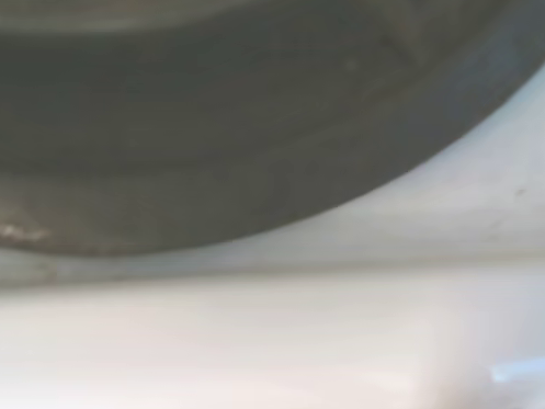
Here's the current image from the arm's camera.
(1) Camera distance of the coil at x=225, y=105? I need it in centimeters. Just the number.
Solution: 12.9
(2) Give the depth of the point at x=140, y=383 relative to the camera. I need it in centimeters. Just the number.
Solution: 11.8
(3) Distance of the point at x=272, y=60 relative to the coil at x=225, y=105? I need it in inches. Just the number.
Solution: 0.5
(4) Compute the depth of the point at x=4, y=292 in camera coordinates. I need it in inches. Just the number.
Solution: 4.5
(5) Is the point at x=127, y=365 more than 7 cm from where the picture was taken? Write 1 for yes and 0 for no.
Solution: 1
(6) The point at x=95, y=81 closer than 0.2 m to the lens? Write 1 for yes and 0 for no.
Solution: 1
